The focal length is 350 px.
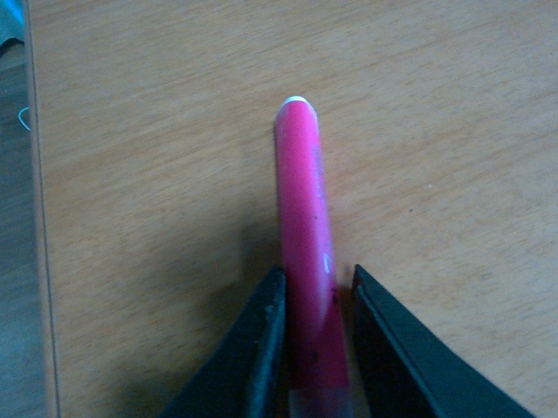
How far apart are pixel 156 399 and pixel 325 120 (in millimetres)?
114

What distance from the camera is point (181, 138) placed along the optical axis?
14.2cm

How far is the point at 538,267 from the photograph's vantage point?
4.25 inches

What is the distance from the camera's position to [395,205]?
0.121 metres

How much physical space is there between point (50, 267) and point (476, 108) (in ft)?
0.563

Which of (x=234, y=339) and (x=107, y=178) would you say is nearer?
(x=234, y=339)

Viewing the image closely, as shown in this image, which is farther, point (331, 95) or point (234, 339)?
point (331, 95)

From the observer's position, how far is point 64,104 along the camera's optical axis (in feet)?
0.519

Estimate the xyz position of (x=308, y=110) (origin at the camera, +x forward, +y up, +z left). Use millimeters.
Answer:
(121, 36, -10)

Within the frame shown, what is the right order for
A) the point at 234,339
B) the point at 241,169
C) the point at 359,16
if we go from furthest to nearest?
the point at 359,16 → the point at 241,169 → the point at 234,339

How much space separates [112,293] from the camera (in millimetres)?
114

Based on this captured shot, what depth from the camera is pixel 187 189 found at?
13.1 centimetres

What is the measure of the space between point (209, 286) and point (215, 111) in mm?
76

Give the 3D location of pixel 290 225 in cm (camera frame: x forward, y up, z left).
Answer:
(10.1, -0.3, -0.3)

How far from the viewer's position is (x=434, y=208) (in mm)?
119

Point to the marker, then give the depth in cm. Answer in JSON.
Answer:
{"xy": [301, 192], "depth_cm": 10.4}

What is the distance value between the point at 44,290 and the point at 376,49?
166 millimetres

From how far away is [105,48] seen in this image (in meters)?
0.175
